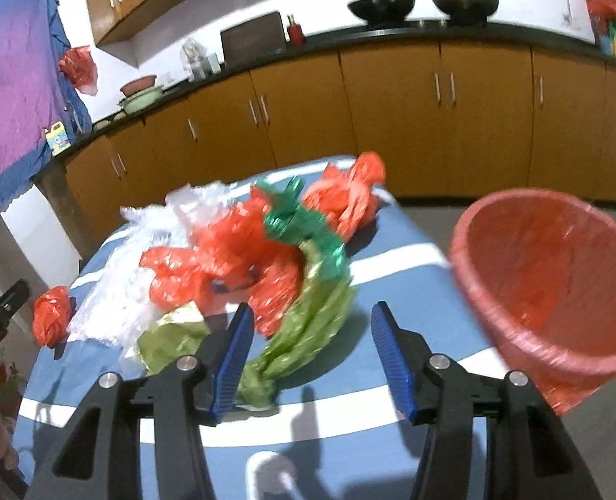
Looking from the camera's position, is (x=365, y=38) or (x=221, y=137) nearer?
(x=365, y=38)

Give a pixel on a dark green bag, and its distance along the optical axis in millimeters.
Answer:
(302, 222), 206 millimeters

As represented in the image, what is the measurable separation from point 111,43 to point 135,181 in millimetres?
1332

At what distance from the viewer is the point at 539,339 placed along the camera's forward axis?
0.145m

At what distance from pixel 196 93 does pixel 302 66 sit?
0.543m

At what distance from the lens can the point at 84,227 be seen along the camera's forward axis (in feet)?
3.710

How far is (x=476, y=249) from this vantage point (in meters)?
0.301

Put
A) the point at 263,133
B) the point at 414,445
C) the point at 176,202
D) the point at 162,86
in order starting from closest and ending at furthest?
the point at 414,445
the point at 176,202
the point at 263,133
the point at 162,86

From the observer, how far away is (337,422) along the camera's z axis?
153mm

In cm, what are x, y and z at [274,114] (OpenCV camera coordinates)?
(-14.5, -56.9, 107.9)

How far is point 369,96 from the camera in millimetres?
919

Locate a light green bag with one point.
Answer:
(311, 326)

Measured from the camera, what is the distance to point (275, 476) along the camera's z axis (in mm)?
129

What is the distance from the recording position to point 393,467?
12.1 cm

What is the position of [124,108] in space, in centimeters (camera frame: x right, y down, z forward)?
(-133.6, -100.7, 150.8)

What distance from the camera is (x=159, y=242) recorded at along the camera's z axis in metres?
0.359

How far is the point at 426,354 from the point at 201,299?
0.615 feet

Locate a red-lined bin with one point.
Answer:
(557,281)

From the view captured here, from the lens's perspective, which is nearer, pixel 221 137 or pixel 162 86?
pixel 221 137

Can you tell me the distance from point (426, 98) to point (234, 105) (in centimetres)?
81.0
